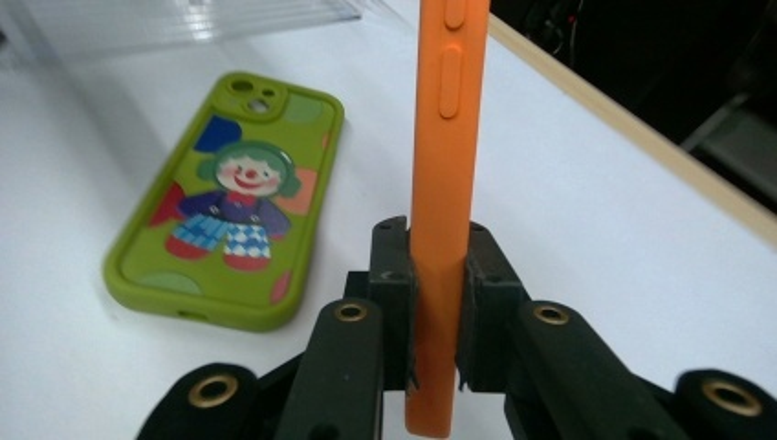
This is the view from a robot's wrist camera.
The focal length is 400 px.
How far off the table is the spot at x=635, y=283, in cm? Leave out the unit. 0.0
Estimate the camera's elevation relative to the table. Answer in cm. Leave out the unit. 16.2
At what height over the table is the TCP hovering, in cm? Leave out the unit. 7.3
